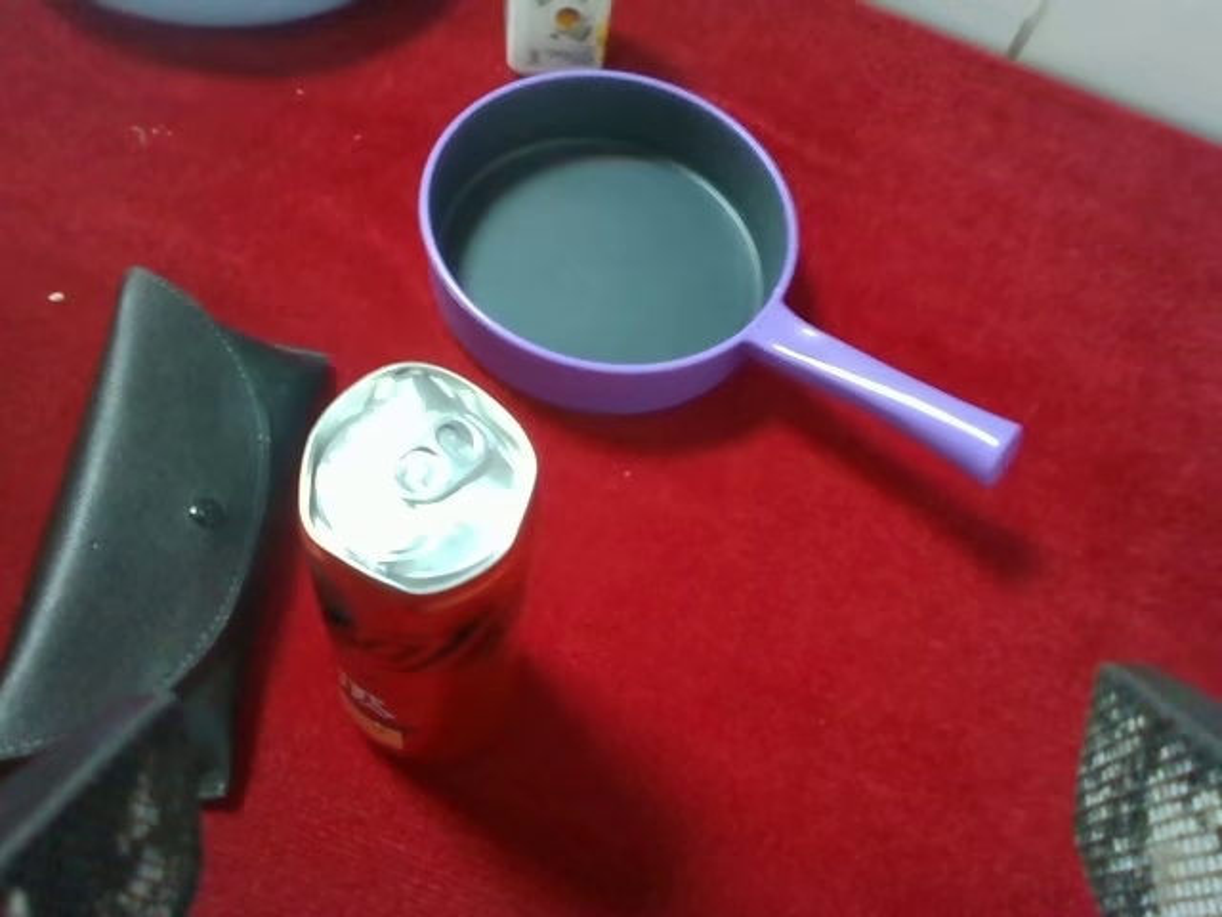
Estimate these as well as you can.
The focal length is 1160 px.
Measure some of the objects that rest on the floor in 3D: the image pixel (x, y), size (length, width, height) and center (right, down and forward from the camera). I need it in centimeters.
red soda can: [417, 486], [5.8, 4.9, 14.9], [-5.2, 3.9, 32.1] cm
purple toy frying pan: [600, 241], [22.7, 14.4, 5.7], [3.9, -7.6, 44.8] cm

